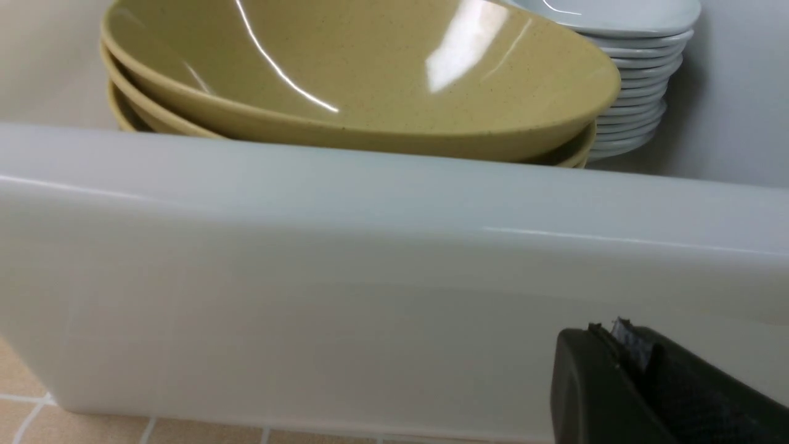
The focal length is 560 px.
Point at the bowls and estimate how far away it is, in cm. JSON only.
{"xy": [345, 80], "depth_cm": 33.6}
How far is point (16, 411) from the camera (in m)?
0.231
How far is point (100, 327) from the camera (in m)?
0.172
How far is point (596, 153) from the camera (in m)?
0.387
